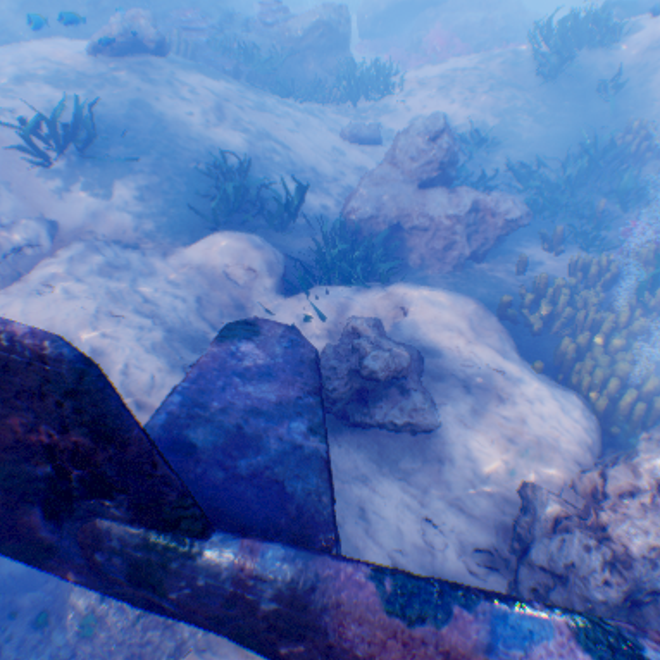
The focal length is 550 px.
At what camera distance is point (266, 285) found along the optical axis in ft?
28.4

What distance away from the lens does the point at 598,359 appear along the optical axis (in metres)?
7.44

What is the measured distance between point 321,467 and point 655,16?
16074 mm

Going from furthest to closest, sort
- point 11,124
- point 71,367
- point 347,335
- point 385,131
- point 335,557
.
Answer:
1. point 385,131
2. point 11,124
3. point 347,335
4. point 335,557
5. point 71,367

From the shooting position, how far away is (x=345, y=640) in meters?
3.30

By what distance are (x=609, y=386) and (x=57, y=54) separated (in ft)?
45.0

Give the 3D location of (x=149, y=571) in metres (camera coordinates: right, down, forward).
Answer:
(-1.09, 1.45, 3.44)

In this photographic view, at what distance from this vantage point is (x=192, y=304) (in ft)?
26.7

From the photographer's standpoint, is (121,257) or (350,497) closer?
(350,497)

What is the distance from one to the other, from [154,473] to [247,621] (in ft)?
3.66

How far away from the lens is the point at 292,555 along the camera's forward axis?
3.35 metres

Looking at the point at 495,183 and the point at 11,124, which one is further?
the point at 495,183

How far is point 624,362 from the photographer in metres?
7.18

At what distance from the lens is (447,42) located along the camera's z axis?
21.0 metres

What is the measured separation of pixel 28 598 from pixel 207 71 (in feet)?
39.6

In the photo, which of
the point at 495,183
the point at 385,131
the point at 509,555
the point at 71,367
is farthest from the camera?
the point at 385,131

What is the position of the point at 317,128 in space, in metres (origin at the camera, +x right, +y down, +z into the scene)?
(-0.31, -5.38, 14.38)

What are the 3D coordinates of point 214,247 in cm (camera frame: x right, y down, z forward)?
(-188, -137, 898)

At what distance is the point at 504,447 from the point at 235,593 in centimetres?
371

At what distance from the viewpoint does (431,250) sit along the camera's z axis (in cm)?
1023

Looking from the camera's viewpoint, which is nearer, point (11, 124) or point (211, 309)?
point (211, 309)

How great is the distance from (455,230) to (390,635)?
7.86m

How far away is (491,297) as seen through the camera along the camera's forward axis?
9627 mm
